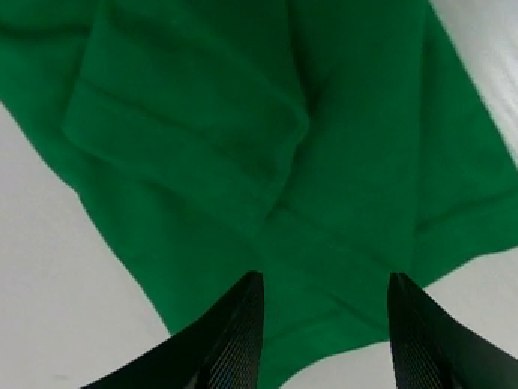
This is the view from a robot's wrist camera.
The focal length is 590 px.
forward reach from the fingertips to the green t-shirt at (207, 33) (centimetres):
7.9
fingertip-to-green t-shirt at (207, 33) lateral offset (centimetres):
3.7 to the left
